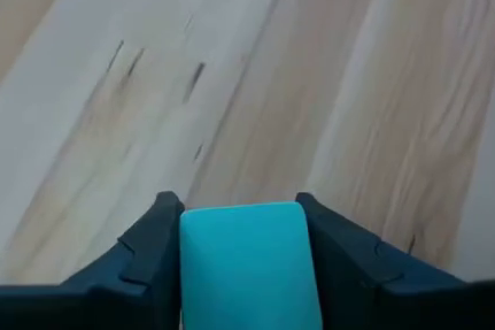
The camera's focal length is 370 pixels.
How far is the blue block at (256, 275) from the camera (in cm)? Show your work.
Real size ≈ 2.9 cm
Endpoints: (182, 282), (312, 271)
Size in the image = √((312 − 182)² + (282 − 271)²) = 130 px
Depth = focal length × real size / size in the image = 370 × 2.9 / 130 = 8.3 cm
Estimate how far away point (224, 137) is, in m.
0.131
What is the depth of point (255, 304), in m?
0.080
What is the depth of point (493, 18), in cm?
12.7
